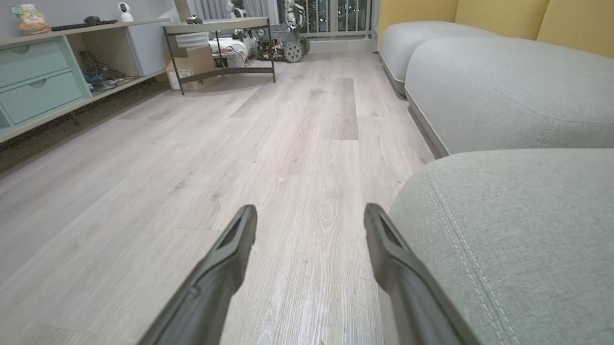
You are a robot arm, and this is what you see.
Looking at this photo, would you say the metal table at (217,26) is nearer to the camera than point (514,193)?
No.
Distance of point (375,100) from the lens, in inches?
Seen from the camera, point (375,100) lies at a depth of 67.3 inches.
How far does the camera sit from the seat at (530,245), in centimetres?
In this image, the depth of the seat at (530,245) is roughly 22.9 centimetres.
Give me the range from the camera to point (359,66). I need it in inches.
From the lens, point (359,66) is about 103.3 inches away.
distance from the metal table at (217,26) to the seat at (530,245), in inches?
The distance from the metal table at (217,26) to the seat at (530,245) is 82.1 inches.
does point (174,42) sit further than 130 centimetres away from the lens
Yes.
